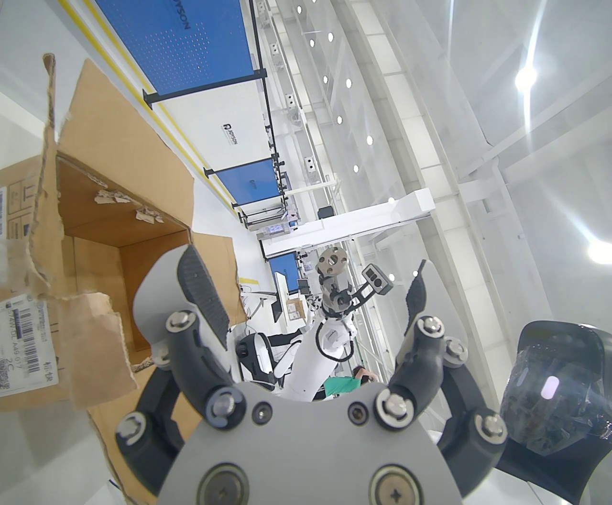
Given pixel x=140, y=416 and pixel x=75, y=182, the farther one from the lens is pixel x=75, y=182.
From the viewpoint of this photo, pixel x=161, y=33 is 157.2 cm away.
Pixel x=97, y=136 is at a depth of 25.4 cm.
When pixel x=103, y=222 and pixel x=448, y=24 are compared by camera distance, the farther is pixel x=448, y=24.
